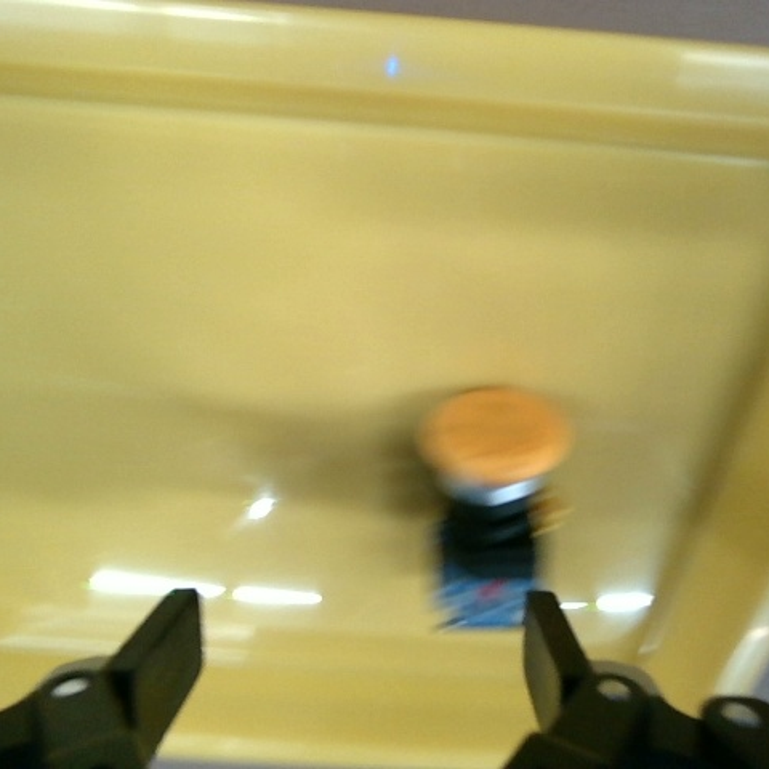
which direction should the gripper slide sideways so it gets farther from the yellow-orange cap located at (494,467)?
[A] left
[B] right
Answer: A
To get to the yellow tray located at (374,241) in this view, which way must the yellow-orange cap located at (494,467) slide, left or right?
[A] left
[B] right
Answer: A
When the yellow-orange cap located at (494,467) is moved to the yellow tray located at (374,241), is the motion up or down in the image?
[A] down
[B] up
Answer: B
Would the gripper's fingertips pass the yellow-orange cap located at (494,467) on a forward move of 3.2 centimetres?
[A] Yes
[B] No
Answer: A
